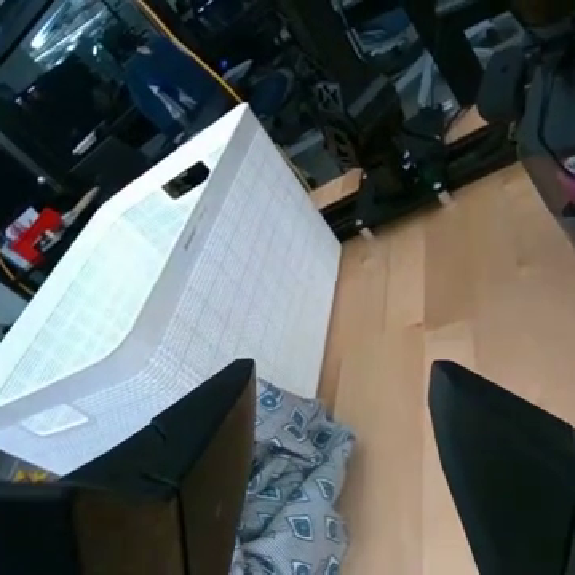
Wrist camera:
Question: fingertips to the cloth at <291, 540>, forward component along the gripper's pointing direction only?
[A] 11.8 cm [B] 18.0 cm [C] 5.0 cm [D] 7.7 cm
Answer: B

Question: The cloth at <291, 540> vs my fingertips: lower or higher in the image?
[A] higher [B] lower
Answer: B

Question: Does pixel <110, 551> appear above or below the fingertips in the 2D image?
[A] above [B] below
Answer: B

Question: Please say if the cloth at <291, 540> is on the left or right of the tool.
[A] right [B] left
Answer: B

